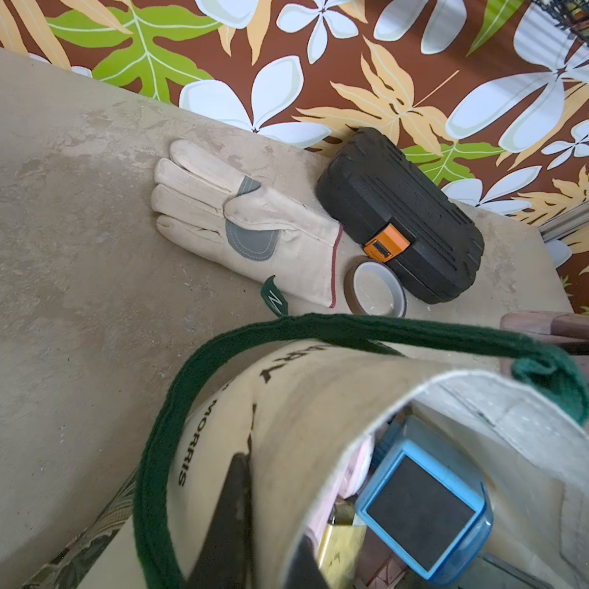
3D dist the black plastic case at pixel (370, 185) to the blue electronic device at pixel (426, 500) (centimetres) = 34.7
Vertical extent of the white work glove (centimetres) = 2.0
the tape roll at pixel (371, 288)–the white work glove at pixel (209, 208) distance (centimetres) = 23.8
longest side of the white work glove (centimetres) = 24.0
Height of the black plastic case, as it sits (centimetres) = 7.0
